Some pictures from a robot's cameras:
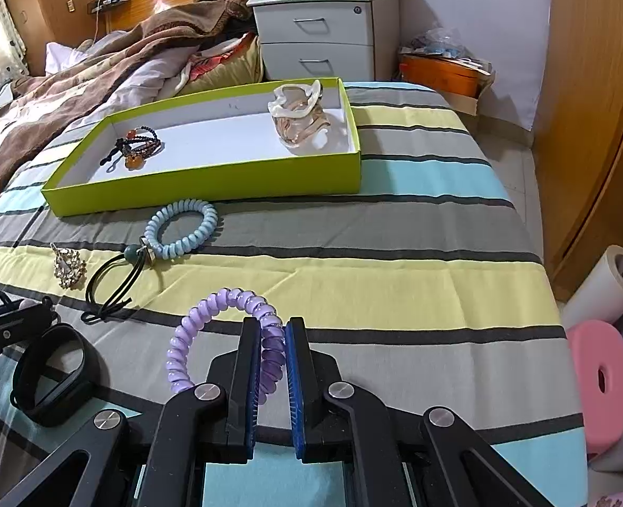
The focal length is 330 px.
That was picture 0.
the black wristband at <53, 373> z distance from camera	14 centimeters
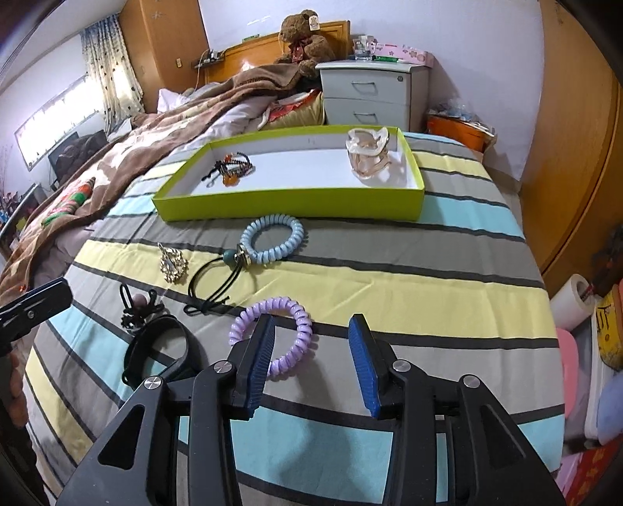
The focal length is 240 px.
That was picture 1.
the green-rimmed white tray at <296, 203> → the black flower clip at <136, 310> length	16 centimeters
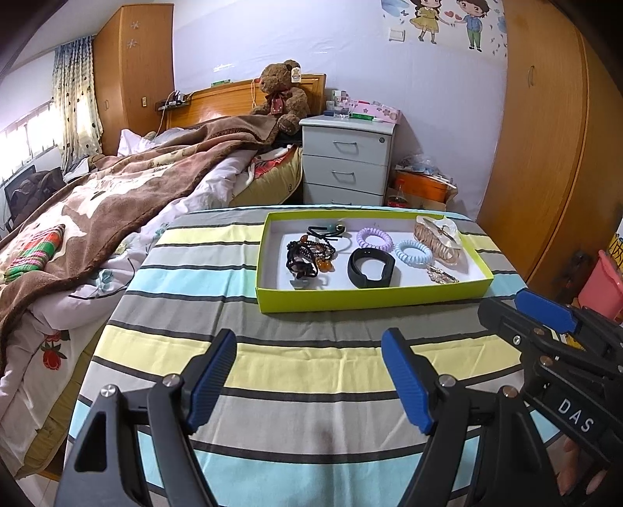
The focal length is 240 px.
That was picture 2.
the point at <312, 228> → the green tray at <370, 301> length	15 centimeters
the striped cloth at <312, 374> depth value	19 centimeters
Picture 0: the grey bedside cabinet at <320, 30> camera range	82 centimeters
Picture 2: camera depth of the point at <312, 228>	33 centimeters
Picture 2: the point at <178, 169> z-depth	79 centimeters
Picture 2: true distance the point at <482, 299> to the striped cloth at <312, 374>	23 centimeters
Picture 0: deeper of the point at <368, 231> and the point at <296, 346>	the point at <368, 231>
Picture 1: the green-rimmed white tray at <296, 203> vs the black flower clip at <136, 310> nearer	the black flower clip
